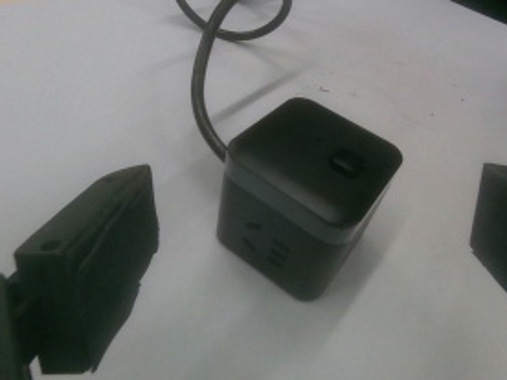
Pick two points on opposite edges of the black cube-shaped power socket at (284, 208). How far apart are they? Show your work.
Real span ≈ 7.9 cm
Opposite edges: (252, 267), (336, 115)
Apparent span = √((336 - 252)² + (267 - 115)²) = 174 px
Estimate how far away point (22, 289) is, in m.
0.061
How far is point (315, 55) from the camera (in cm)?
34.3
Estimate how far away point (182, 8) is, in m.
0.328
